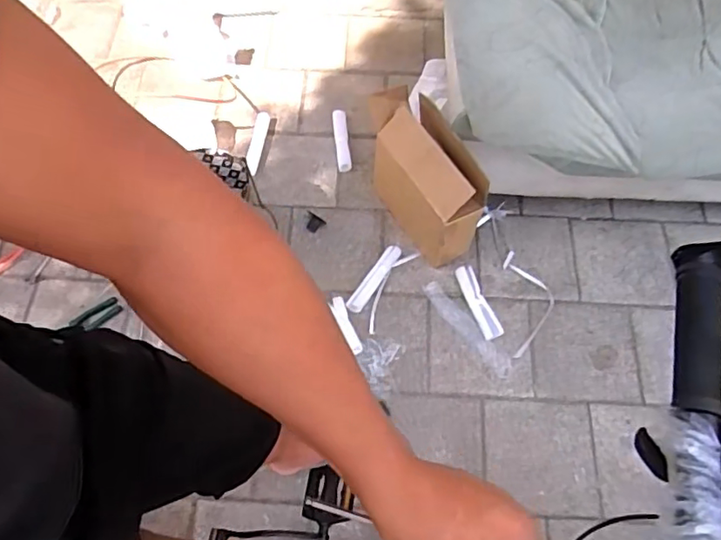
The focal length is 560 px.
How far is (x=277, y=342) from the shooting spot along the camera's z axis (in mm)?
300

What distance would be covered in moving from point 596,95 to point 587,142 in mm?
128

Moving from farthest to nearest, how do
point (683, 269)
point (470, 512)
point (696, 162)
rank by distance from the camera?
1. point (696, 162)
2. point (683, 269)
3. point (470, 512)

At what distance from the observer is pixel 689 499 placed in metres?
0.362

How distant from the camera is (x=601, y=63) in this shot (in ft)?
4.133

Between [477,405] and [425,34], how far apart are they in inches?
46.57

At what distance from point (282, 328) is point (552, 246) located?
1.288 m

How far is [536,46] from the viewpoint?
1.186 meters

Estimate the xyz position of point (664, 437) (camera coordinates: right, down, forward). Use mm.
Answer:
(211, 116, 389)

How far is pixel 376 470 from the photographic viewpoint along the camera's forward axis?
13.22 inches

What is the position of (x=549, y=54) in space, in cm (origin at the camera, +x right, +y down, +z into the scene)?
(40.0, -45.7, 118.7)

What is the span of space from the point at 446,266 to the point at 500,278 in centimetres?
13.8

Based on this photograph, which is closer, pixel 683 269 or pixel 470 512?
pixel 470 512

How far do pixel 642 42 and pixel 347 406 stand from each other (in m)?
1.323

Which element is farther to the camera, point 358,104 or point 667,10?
point 358,104

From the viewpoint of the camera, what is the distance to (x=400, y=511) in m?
0.343

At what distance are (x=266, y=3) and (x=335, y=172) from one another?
0.676 metres

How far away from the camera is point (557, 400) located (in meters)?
1.282

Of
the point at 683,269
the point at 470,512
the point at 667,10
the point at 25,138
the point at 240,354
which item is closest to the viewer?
the point at 25,138

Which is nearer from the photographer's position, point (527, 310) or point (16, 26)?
point (16, 26)

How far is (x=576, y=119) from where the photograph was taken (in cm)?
109.6

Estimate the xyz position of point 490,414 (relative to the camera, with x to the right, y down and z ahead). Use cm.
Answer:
(29.8, 32.9, 128.0)

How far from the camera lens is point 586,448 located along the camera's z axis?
4.097ft
